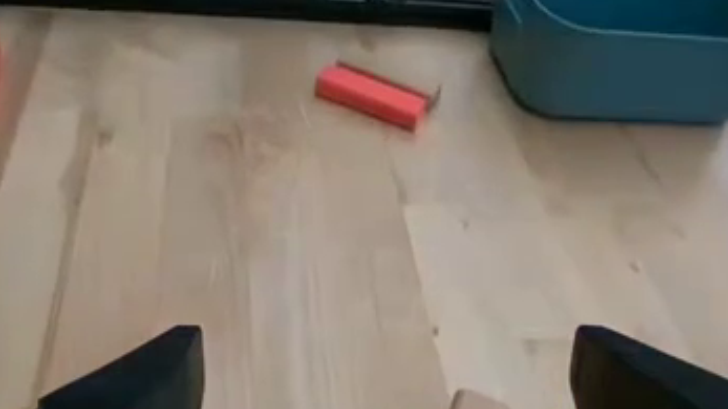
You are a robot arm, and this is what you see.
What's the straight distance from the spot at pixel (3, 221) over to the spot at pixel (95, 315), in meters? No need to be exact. 0.08 meters
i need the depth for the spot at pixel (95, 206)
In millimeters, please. 373 millimeters
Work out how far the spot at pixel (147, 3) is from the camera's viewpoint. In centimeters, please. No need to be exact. 52 centimeters
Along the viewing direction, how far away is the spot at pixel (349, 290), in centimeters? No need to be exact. 36 centimeters
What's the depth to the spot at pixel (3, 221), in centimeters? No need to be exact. 35 centimeters
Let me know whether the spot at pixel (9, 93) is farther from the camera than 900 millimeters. No
